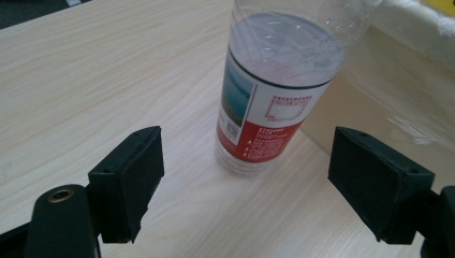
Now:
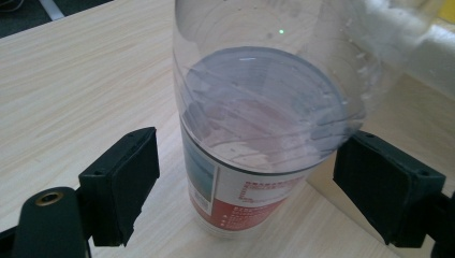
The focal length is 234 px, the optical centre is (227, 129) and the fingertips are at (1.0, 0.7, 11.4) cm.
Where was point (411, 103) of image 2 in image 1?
[387, 54]
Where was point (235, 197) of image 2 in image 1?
[262, 115]
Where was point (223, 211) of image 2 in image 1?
[249, 135]
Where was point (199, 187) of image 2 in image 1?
[233, 114]
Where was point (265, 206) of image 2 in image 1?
[282, 129]
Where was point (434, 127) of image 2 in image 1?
[402, 72]
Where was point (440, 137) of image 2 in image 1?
[407, 79]
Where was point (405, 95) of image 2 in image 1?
[382, 48]
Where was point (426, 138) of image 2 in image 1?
[398, 81]
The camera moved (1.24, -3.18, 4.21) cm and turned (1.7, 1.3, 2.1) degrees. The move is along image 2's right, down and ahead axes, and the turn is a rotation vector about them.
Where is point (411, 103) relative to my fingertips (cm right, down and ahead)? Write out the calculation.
Match in image 1: (387, 54)
Lens distortion: small
Corrected for the turn = (387, 54) rotated by (-1.7, -1.3, -2.1) degrees = (375, 57)
Disparity in y = 57 - 103 = -46 px
Pixels from centre = 57 - 129 = -72 px
Depth = (focal length · move down - pixels from centre · move ahead) / disparity = (234 · (-3.18) - (-72) · 4.21) / (-46) = (-744.12 - (-303.12)) / (-46) = -441 / (-46) = 9.6 cm
Right of the camera = (x - centre x) · depth / focal length = (411 - 227) · 9.6 / 234 = 7.5 cm
Down from the camera = (y - centre y) · depth / focal length = (103 - 129) · 9.6 / 234 = -1.1 cm
From the fingertips = (right, down, depth) - fingertips = (7.5, -1.1, 9.6) - (1.0, 0.7, 11.4) = (6.5, -1.8, -1.8) cm
Between the fingers? no
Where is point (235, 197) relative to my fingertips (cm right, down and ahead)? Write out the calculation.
Match in image 1: (262, 115)
Lens distortion: small
Corrected for the turn = (262, 115) rotated by (-1.7, -1.3, -2.1) degrees = (256, 121)
Disparity in y = 121 - 197 = -76 px
Pixels from centre = 121 - 129 = -8 px
Depth = (focal length · move down - pixels from centre · move ahead) / disparity = (234 · (-3.18) - (-8) · 4.21) / (-76) = (-744.12 - (-33.68)) / (-76) = -710.44 / (-76) = 9.3 cm
Right of the camera = (x - centre x) · depth / focal length = (235 - 227) · 9.3 / 234 = 0.3 cm
Down from the camera = (y - centre y) · depth / focal length = (197 - 129) · 9.3 / 234 = 2.7 cm
From the fingertips = (right, down, depth) - fingertips = (0.3, 2.7, 9.3) - (1.0, 0.7, 11.4) = (-0.7, 2.0, -2.1) cm
Between the fingers? maybe
